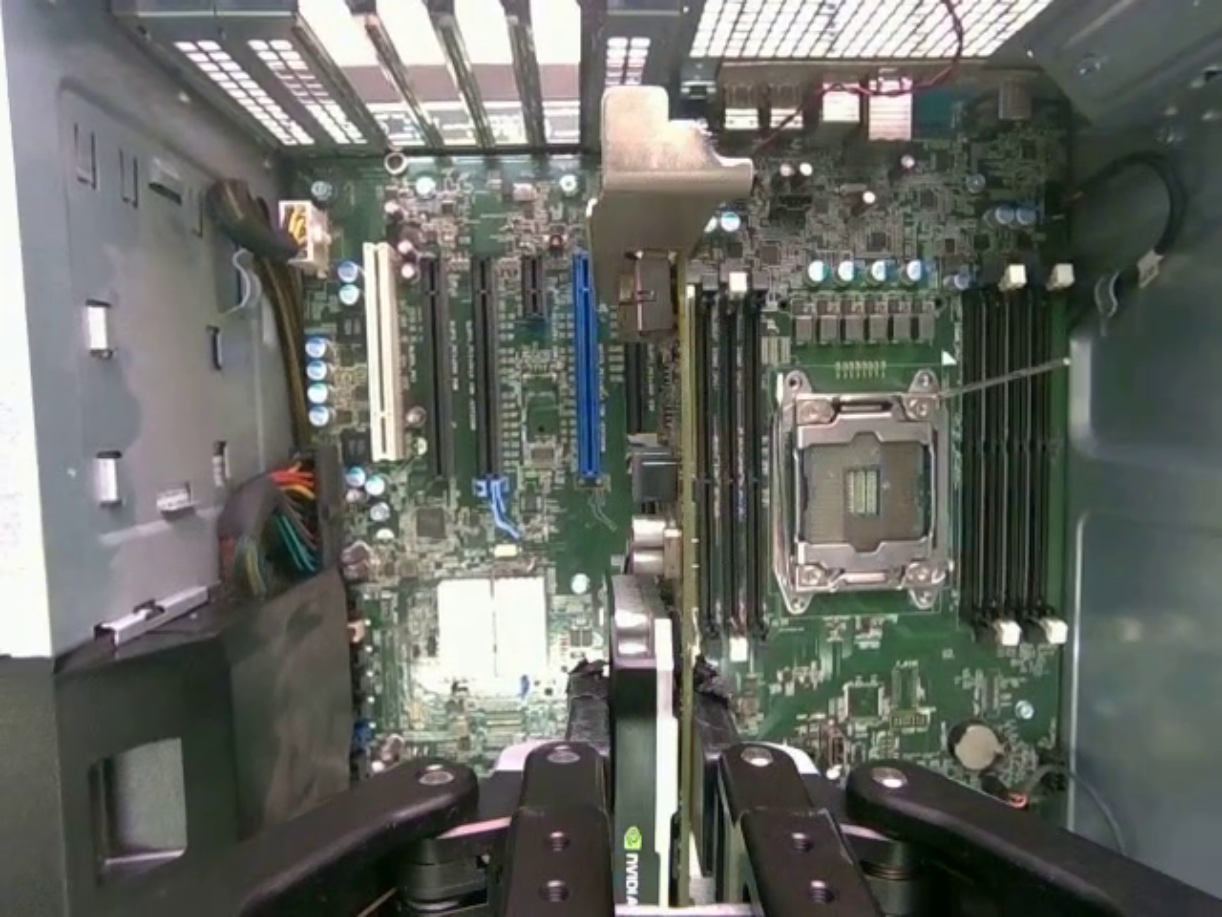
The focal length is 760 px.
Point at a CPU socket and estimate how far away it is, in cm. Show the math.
Position in the image: (860, 459)
Opposite edges: (859, 393), (861, 588)
Size in pixels = sqrt((861 - 859)**2 + (588 - 393)**2) = 195 px
Physical size ~ 8.2 cm
Depth = focal length * physical size / size in pixels = 760 * 8.2 / 195 = 32.0 cm
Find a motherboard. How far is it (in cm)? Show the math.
Position in the image: (871, 612)
Opposite edges: (317, 436), (1060, 442)
Size in pixels = sqrt((1060 - 317)**2 + (442 - 436)**2) = 743 px
Physical size ~ 31.4 cm
Depth = focal length * physical size / size in pixels = 760 * 31.4 / 743 = 32.1 cm
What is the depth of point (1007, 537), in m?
0.322
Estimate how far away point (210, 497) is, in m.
0.243
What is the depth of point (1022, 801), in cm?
31.5
